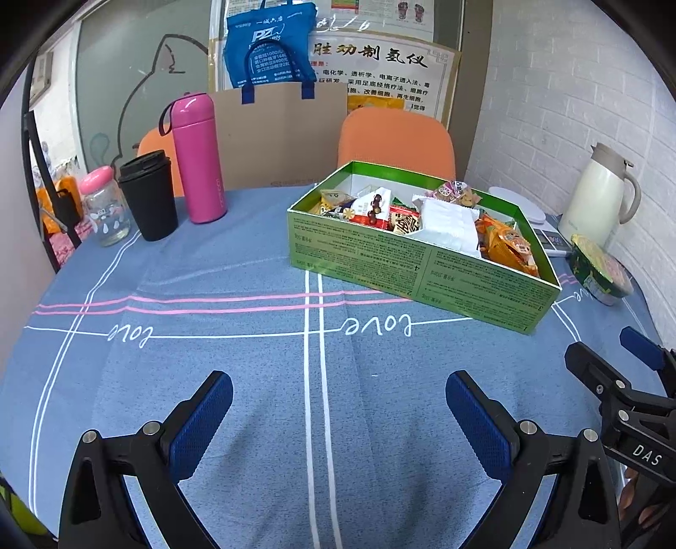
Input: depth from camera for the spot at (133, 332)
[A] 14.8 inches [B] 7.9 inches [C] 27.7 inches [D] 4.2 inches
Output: B
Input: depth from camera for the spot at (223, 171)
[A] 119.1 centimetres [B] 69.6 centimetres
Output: B
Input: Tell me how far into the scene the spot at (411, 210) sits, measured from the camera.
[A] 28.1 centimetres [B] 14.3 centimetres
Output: A
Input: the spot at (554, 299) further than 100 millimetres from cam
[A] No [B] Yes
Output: B
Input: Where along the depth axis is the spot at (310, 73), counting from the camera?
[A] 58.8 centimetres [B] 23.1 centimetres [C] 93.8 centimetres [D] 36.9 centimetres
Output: A
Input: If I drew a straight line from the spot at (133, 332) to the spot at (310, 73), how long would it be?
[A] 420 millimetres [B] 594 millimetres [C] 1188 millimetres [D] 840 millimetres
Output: D
